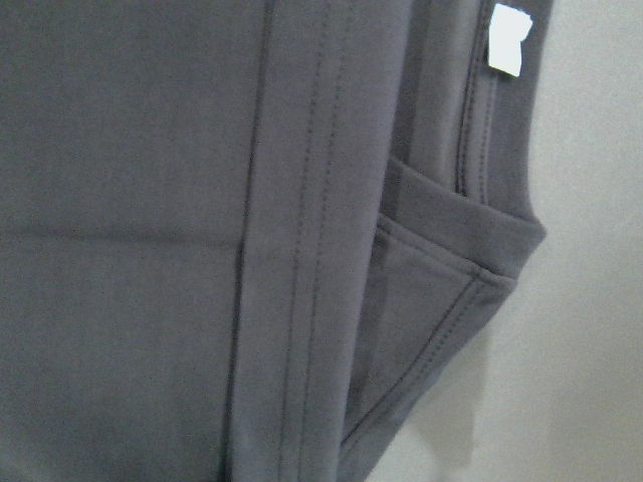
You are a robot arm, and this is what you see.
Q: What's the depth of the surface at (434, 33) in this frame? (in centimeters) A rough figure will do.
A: approximately 14 cm
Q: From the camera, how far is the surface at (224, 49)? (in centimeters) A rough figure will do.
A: approximately 13 cm
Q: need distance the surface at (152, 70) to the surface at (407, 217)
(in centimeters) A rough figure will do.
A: approximately 8 cm
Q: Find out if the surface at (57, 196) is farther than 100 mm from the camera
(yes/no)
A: yes
